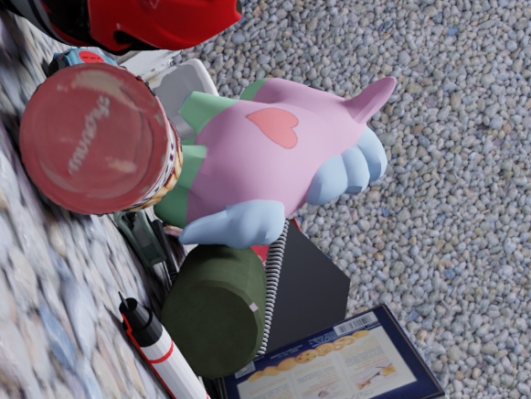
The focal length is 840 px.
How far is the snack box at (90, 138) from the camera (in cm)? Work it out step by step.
Endpoints: (19, 147), (181, 147)
Physical size ≈ 8.8 cm
Size in pixels = 181 − 19 = 162 px
Distance = focal length × physical size ÷ size in pixels = 840 × 8.8 ÷ 162 = 45.6 cm
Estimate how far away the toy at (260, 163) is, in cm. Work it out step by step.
Endpoints: (156, 211), (394, 79)
Physical size ≈ 21.6 cm
Size in pixels = √((394 − 156)² + (211 − 79)²) = 272 px
Distance = focal length × physical size ÷ size in pixels = 840 × 21.6 ÷ 272 = 66.7 cm
